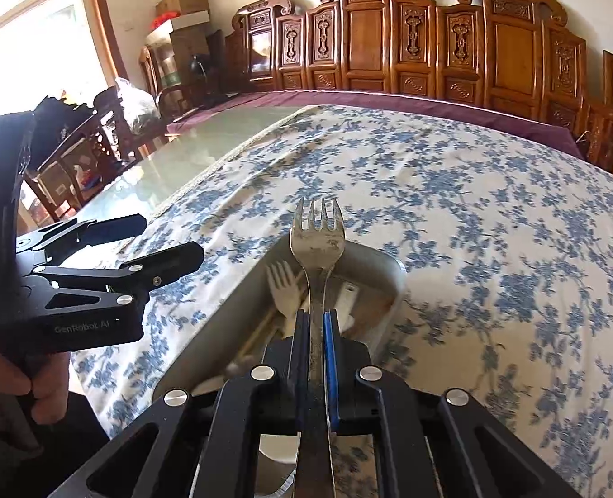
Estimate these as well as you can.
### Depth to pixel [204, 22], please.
139.6 centimeters

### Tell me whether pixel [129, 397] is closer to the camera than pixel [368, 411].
no

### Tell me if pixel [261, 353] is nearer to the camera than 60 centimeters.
yes

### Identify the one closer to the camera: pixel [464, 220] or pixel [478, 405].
pixel [478, 405]

